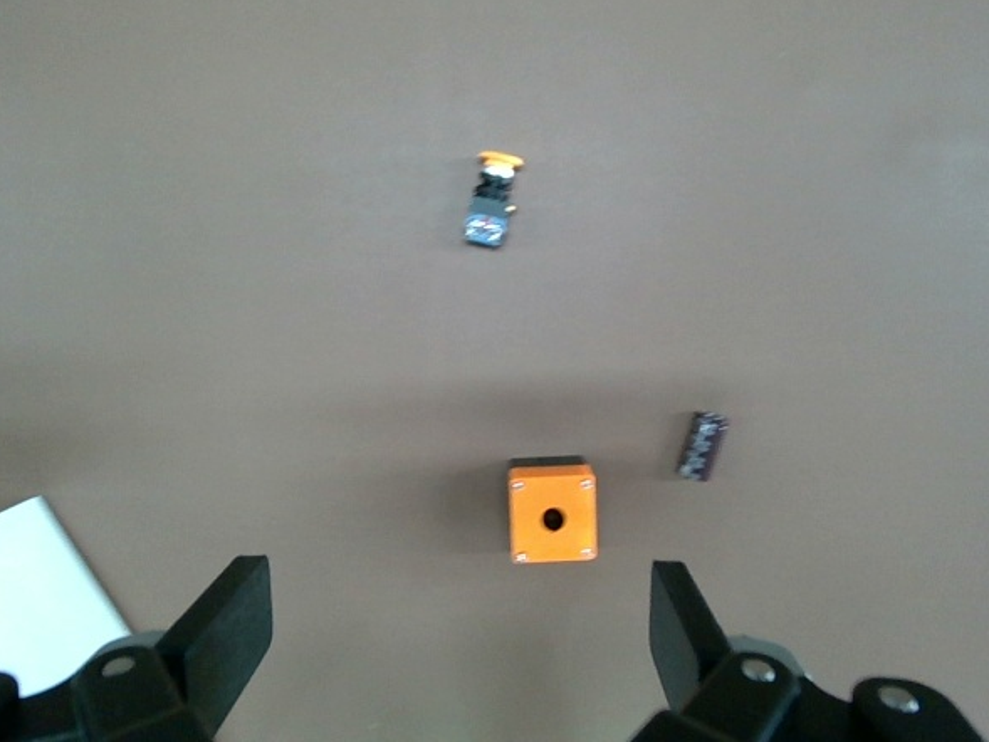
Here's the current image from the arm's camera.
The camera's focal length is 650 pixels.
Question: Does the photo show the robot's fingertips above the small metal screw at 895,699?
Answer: yes

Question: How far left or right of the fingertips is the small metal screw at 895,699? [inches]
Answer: 2.7 inches right

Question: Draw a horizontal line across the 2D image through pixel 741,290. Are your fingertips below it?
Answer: yes

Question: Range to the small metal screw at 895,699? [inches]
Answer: 3.8 inches

